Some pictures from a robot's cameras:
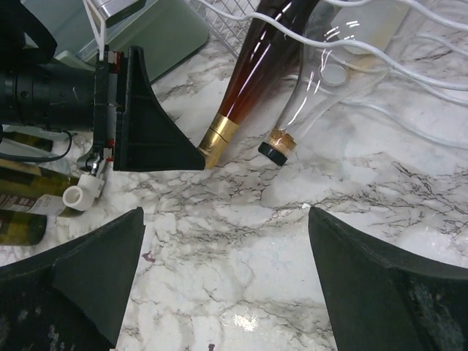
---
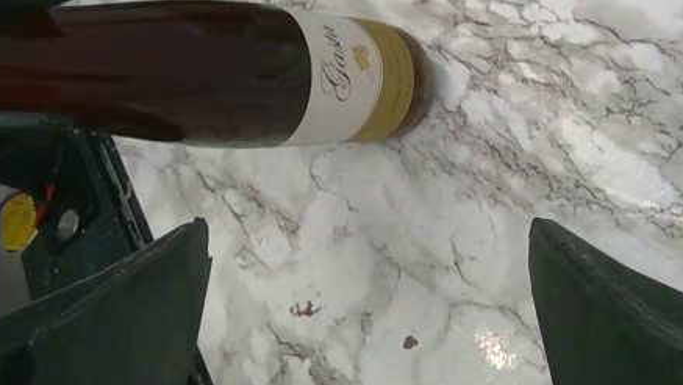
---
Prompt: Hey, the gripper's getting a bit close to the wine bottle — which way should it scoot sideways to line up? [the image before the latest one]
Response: left

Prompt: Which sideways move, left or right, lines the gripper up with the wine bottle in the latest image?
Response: left

